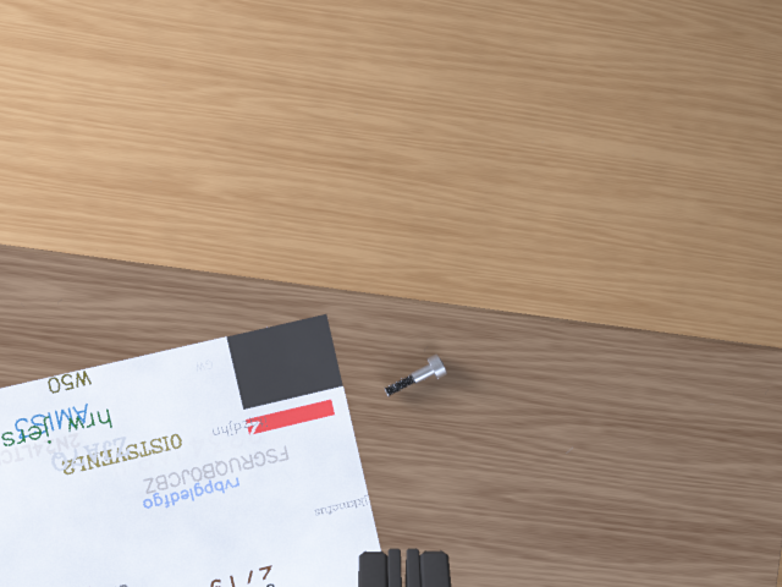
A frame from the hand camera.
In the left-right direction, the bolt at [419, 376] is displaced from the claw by 16 mm right.
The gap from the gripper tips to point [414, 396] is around 213 mm.
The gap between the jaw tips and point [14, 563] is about 282 mm.
